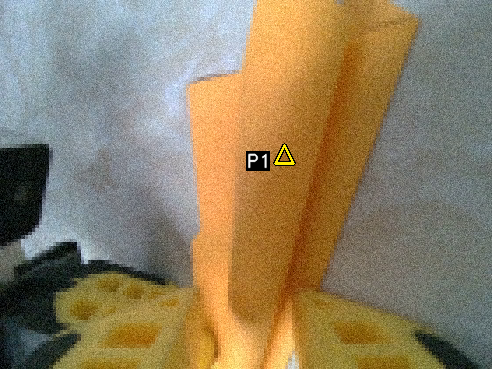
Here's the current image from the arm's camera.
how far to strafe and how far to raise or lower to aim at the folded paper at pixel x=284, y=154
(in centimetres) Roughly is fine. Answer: 1 centimetre right, 5 centimetres up
